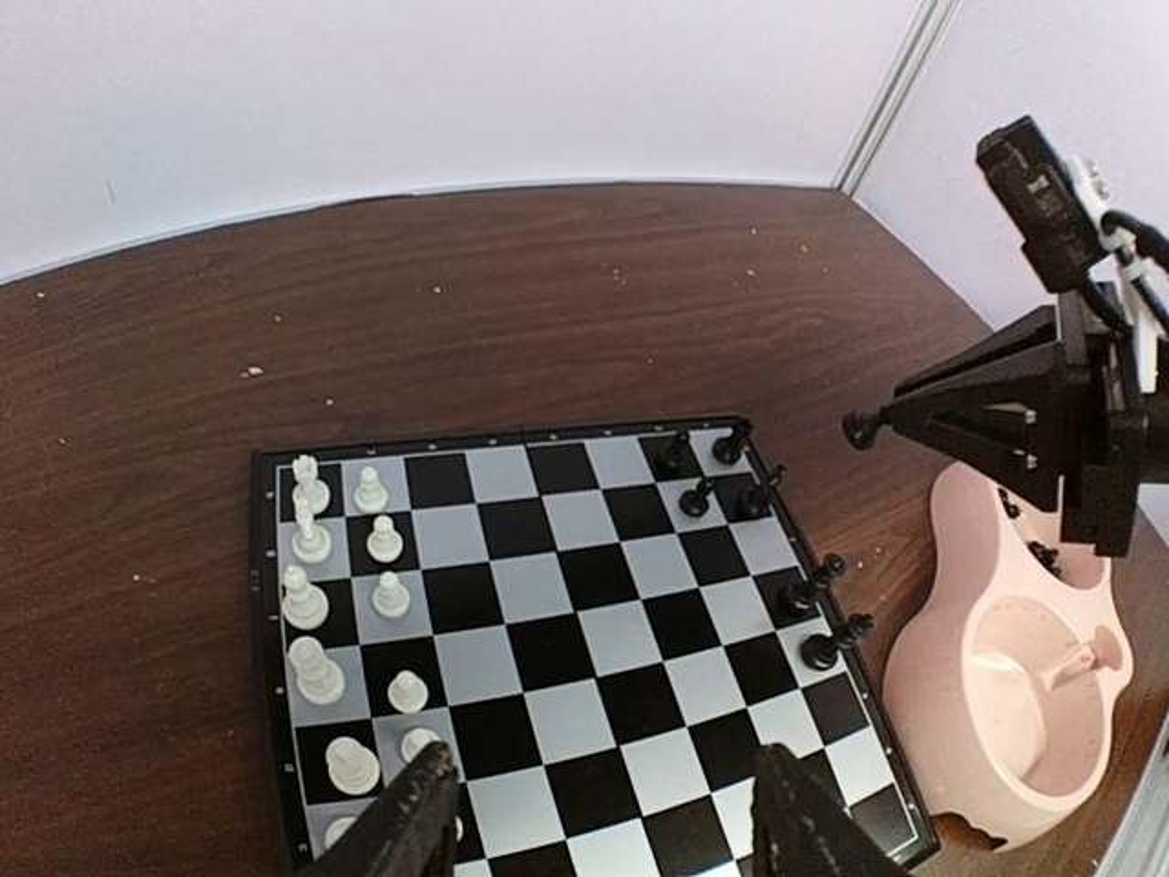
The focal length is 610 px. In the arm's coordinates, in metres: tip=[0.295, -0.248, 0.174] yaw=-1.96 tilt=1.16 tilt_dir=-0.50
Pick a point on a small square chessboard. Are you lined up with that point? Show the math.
Small square chessboard: pixel (594, 634)
Spot straight below the gripper: (511, 841)
Gap right in the image: about 0.030 m
Gap up in the image: about 0.092 m
Image right, in the arm's axes = (cos(yaw), sin(yaw)) = (cos(-1.96), sin(-1.96)) = (-0.379, -0.925)
Image up, in the arm's axes = (-sin(yaw), cos(yaw)) = (0.925, -0.379)
Move = gap right * image right + gap up * image up = 0.030 * (-0.379, -0.925) + 0.092 * (0.925, -0.379) = (0.074, -0.063) m
Goal = tip + move = (0.295, -0.248) + (0.074, -0.063) = (0.369, -0.311) m
Length of the move = sqrt(0.074^2 + (-0.063)^2) = 0.097 m
Lined up (within 0.02 m)? 0.097 >= 0.02, so no
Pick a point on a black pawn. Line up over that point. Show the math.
Black pawn: pixel (696, 501)
Spot straight below the gripper: (511, 841)
Gap right in the image: about 0.082 m
Gap up in the image: about 0.169 m
Image right, in the arm's axes = (cos(yaw), sin(yaw)) = (cos(-1.96), sin(-1.96)) = (-0.379, -0.925)
Image up, in the arm's axes = (-sin(yaw), cos(yaw)) = (0.925, -0.379)
Move = gap right * image right + gap up * image up = 0.082 * (-0.379, -0.925) + 0.169 * (0.925, -0.379) = (0.125, -0.140) m
Goal = tip + move = (0.295, -0.248) + (0.125, -0.140) = (0.420, -0.388) m
Length of the move = sqrt(0.125^2 + (-0.140)^2) = 0.188 m
Lined up before the move (within 0.02 m)? 0.188 >= 0.02, so no
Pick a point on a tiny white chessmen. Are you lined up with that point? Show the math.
Tiny white chessmen: pixel (355, 768)
Spot straight below the gripper: (511, 841)
Gap right in the image: about -0.061 m
Gap up in the image: about 0.018 m
Image right, in the arm's axes = (cos(yaw), sin(yaw)) = (cos(-1.96), sin(-1.96)) = (-0.379, -0.925)
Image up, in the arm's axes = (-sin(yaw), cos(yaw)) = (0.925, -0.379)
Move = gap right * image right + gap up * image up = -0.061 * (-0.379, -0.925) + 0.018 * (0.925, -0.379) = (0.040, 0.050) m
Goal = tip + move = (0.295, -0.248) + (0.040, 0.050) = (0.335, -0.198) m
Length of the move = sqrt(0.040^2 + 0.050^2) = 0.064 m
Lined up (within 0.02 m)? 0.064 >= 0.02, so no
